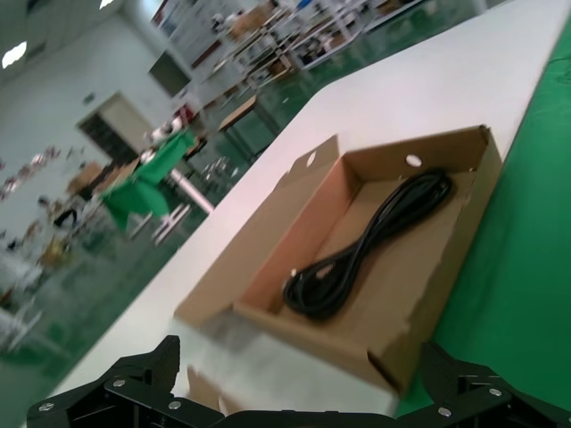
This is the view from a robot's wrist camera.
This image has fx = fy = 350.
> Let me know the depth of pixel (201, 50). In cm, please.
Approximately 503 cm.
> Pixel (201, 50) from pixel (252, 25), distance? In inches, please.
Around 53 in.
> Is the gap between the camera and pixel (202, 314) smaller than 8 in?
Nope
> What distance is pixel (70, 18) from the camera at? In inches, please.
The camera is 189 in from pixel (70, 18).
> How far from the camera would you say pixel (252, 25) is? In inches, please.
The camera is 157 in from pixel (252, 25).
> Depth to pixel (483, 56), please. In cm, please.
It's 52 cm away.
